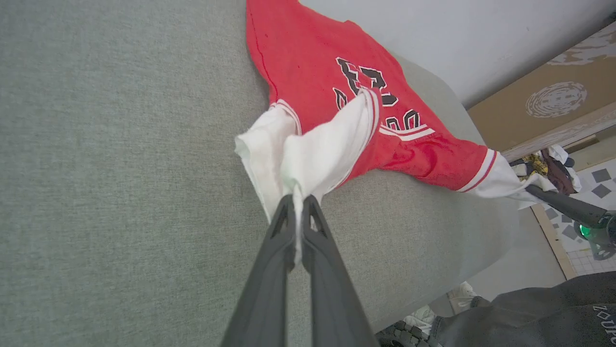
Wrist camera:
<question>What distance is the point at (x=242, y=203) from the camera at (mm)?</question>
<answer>190 mm.</answer>
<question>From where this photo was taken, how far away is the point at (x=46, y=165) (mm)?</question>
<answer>136 mm.</answer>
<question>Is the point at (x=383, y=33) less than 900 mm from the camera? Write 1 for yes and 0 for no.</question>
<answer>1</answer>
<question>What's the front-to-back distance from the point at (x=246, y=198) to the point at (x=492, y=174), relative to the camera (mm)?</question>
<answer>103 mm.</answer>
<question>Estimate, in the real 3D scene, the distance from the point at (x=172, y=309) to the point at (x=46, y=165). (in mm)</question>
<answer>116 mm.</answer>
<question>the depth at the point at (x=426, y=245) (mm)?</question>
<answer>305 mm.</answer>
